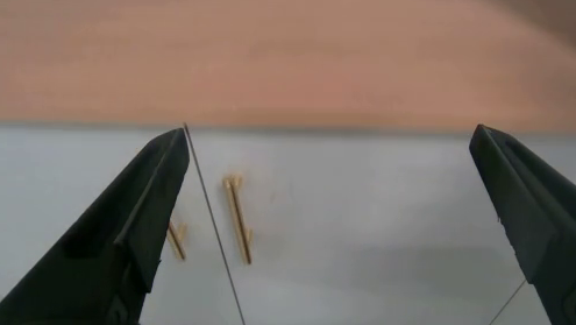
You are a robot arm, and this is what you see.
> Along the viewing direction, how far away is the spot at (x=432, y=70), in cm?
about 33.2 cm
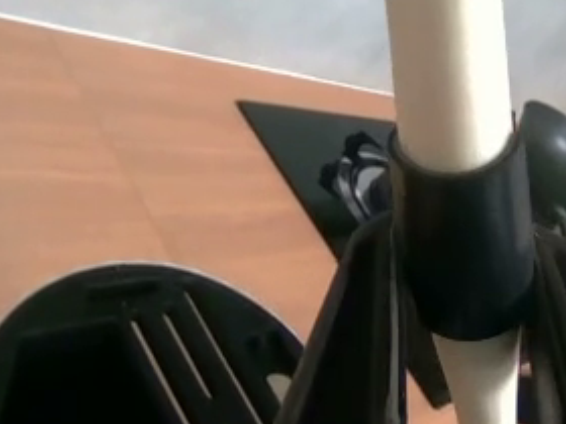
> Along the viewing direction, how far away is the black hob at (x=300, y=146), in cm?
about 80.6 cm
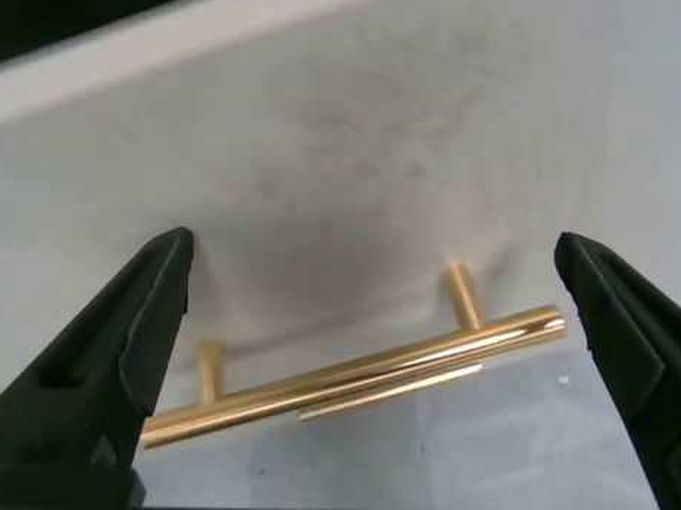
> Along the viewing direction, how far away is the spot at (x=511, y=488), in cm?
about 53.9 cm
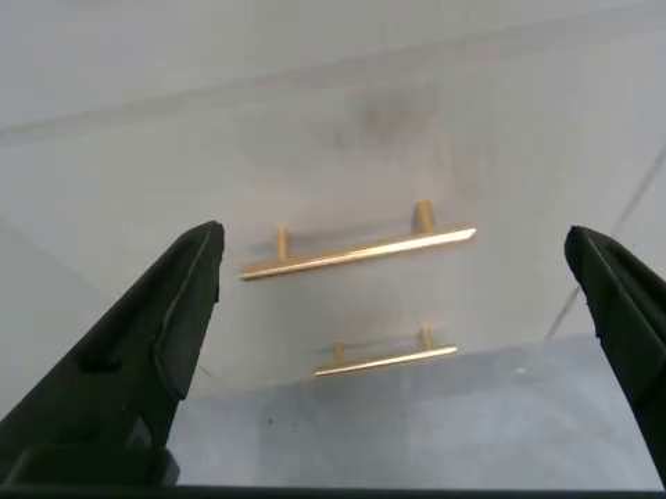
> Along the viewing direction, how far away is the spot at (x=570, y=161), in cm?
about 25.1 cm
